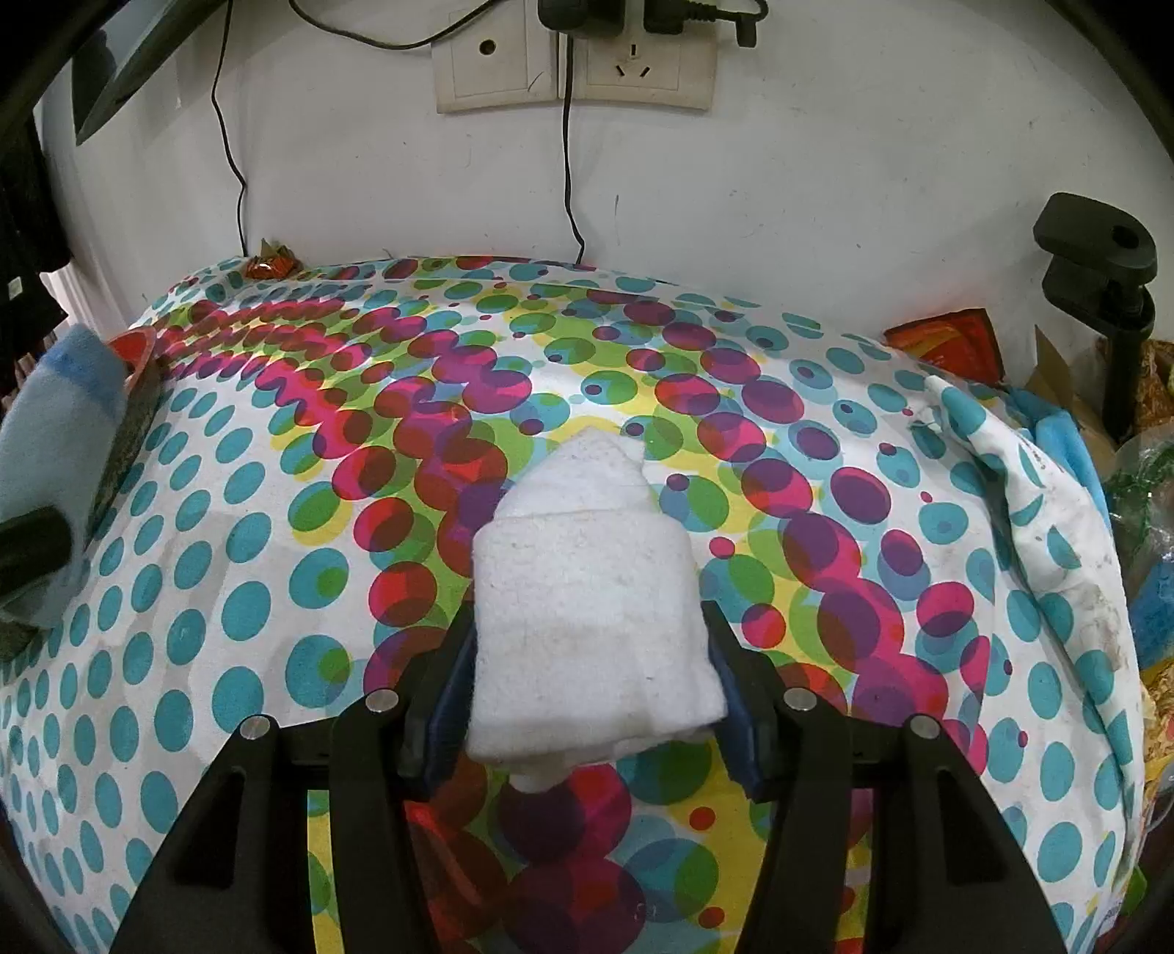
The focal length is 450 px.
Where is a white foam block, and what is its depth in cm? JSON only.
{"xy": [587, 609], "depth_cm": 8.5}
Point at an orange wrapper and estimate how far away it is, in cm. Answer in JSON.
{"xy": [271, 265], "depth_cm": 31.0}
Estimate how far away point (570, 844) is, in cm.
8.8
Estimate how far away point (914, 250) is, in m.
0.180
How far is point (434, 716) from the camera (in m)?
0.070
